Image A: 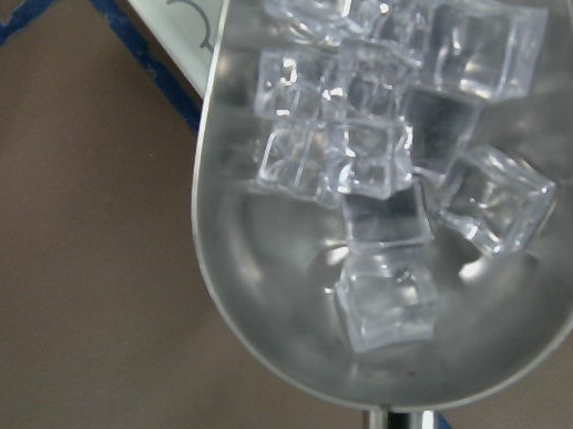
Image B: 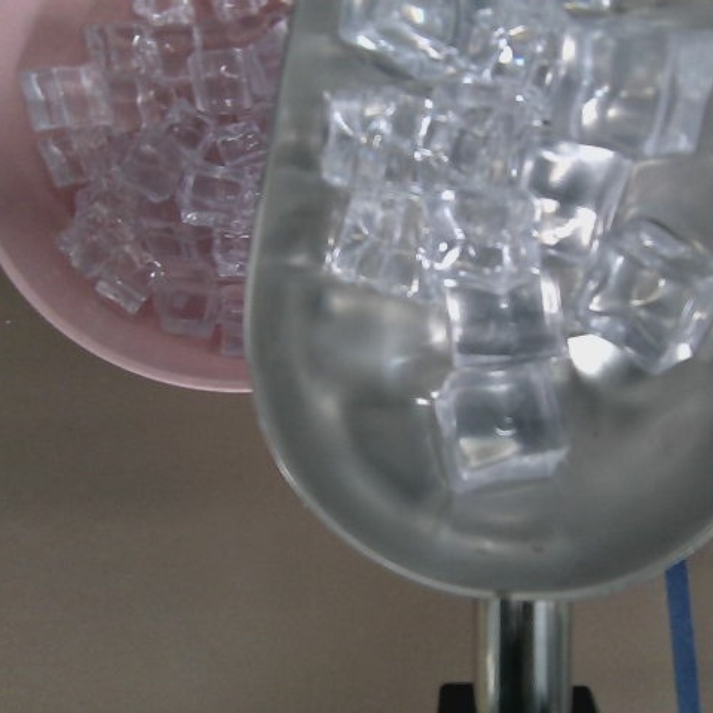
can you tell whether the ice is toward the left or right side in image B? Right
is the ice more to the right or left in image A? Right
